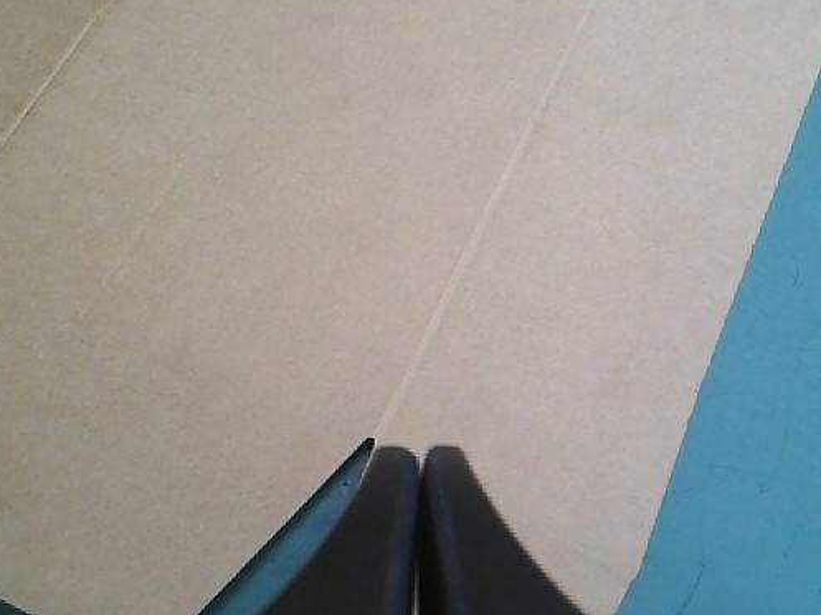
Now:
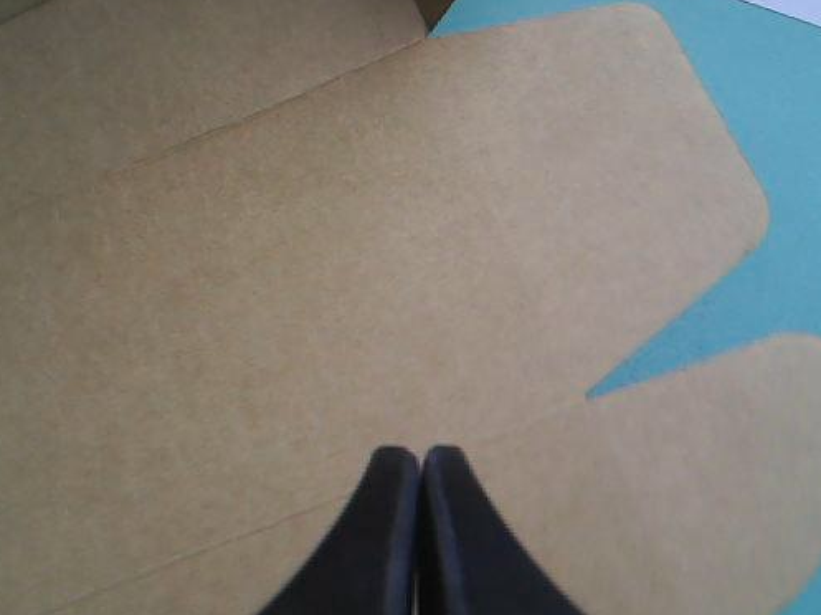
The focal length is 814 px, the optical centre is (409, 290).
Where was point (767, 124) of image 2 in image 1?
out of view
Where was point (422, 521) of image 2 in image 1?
on the gripper
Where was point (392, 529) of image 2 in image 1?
on the gripper
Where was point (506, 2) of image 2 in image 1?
out of view
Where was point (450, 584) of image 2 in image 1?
on the gripper
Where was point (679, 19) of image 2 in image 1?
out of view
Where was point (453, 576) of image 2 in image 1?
on the gripper
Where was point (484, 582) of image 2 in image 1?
on the gripper
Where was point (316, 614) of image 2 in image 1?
on the gripper
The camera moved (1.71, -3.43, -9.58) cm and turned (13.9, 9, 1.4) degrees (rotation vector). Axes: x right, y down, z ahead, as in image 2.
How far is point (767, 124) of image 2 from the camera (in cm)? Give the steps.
In image 1: out of view, so can't triangulate
Depth ≈ 60.3 cm
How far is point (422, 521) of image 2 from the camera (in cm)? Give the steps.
In image 1: it moves with the camera, so can't triangulate
Depth ≈ 10.0 cm
